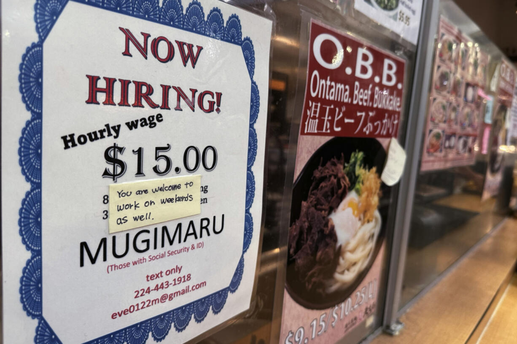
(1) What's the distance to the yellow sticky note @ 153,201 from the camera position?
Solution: 15.2 inches
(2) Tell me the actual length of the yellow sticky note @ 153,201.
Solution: 2.9 inches
